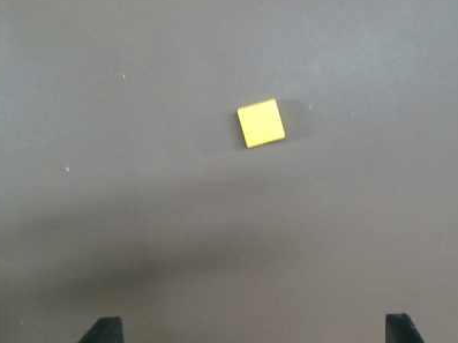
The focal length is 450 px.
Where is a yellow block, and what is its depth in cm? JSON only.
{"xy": [262, 126], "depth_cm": 58.1}
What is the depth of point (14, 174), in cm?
62.0
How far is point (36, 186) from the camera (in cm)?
62.2
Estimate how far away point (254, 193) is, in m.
0.62
